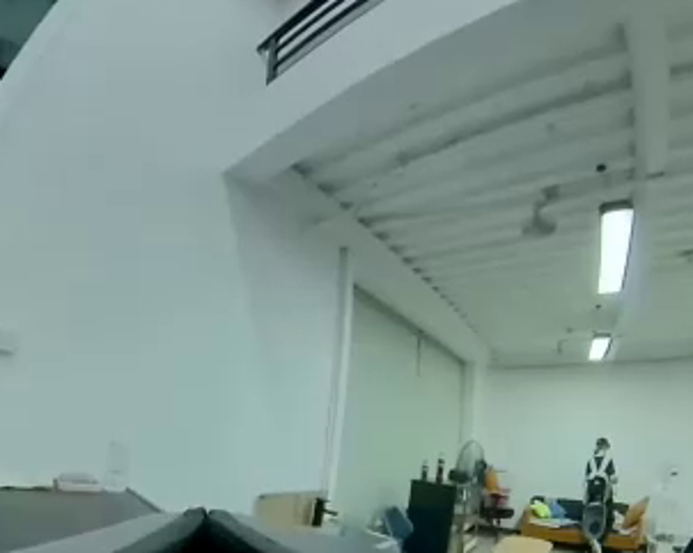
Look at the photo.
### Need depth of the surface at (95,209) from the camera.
1170mm

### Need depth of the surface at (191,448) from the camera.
1297mm

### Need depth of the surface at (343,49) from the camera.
1538mm

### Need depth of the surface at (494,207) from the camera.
2587mm

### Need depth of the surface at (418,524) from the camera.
2581mm

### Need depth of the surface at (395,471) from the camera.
3208mm

